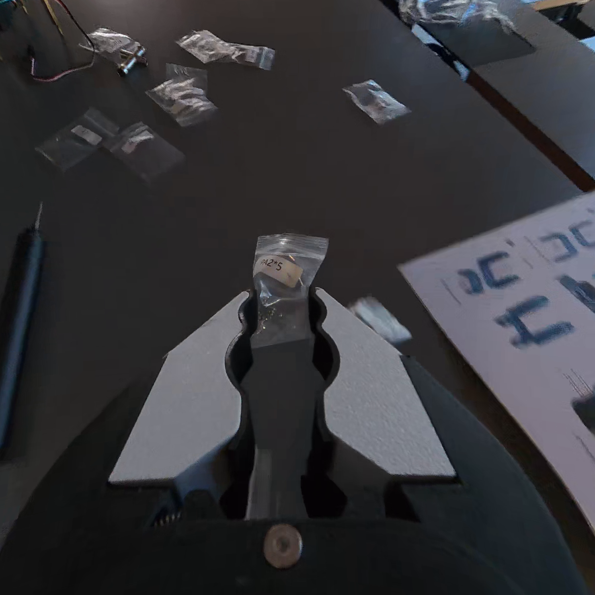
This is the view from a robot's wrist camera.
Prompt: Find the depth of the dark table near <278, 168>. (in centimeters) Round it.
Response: 29 cm

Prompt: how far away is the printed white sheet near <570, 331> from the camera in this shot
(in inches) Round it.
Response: 9 in

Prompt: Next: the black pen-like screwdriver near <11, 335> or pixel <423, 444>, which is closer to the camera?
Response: Pixel <423, 444>

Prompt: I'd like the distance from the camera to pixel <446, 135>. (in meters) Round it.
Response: 0.32 m

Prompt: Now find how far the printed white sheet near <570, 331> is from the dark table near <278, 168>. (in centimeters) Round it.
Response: 25 cm

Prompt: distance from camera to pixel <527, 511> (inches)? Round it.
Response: 2 in

